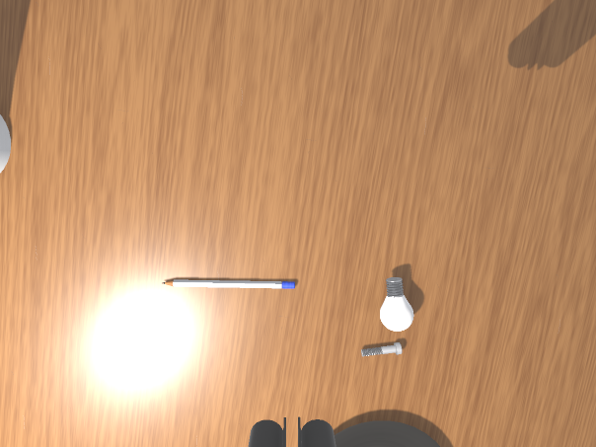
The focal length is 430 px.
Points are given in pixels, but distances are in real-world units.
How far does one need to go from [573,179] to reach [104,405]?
55.3 cm

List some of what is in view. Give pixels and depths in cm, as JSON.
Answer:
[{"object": "bolt", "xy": [383, 350], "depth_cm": 45.8}, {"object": "pencil", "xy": [232, 284], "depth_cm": 44.7}, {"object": "bulb", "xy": [396, 307], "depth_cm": 43.3}]

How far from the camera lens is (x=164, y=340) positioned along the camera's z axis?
458 mm

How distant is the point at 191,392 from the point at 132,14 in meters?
0.388

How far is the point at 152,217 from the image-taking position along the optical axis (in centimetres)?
44.3

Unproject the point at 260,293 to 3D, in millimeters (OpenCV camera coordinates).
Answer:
(-40, 74, 456)

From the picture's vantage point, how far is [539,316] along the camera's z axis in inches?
18.55

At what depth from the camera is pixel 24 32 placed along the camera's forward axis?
418 millimetres

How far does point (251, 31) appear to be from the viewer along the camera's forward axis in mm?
426

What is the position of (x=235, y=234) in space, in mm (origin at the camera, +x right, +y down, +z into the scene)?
(-65, 11, 448)

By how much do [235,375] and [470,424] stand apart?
0.268m

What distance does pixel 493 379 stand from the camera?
0.478 meters

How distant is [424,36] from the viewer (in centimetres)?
43.3

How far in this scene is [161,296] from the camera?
1.484ft

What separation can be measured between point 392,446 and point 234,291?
0.809ft
